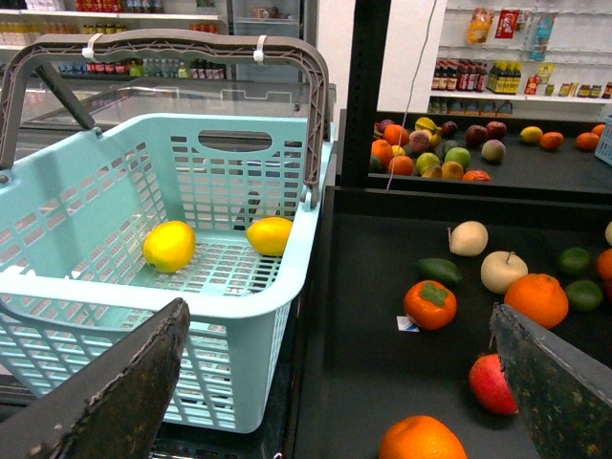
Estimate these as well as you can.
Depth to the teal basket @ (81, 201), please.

Approximately 41 cm

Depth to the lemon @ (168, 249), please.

Approximately 49 cm

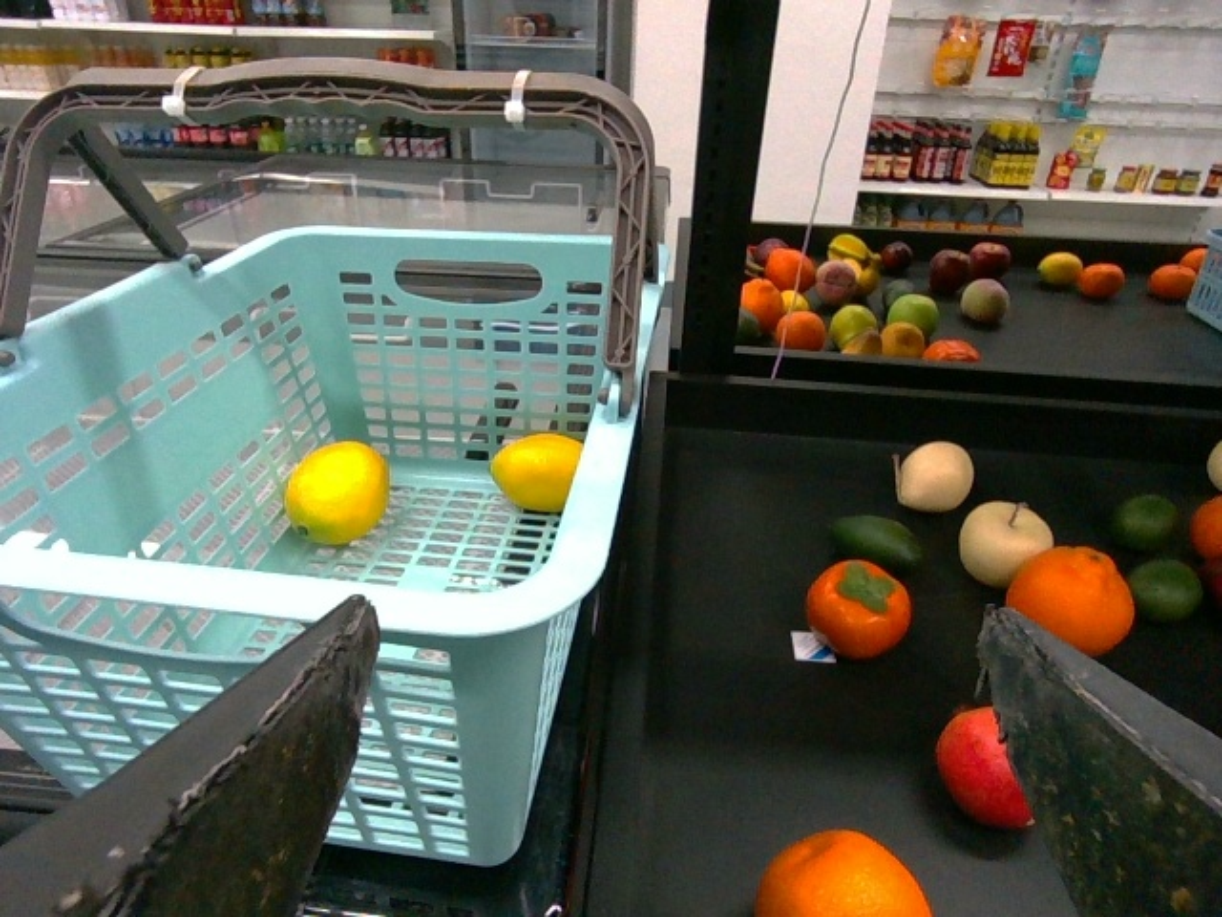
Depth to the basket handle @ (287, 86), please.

Approximately 31 cm

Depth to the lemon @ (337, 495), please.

Approximately 49 cm

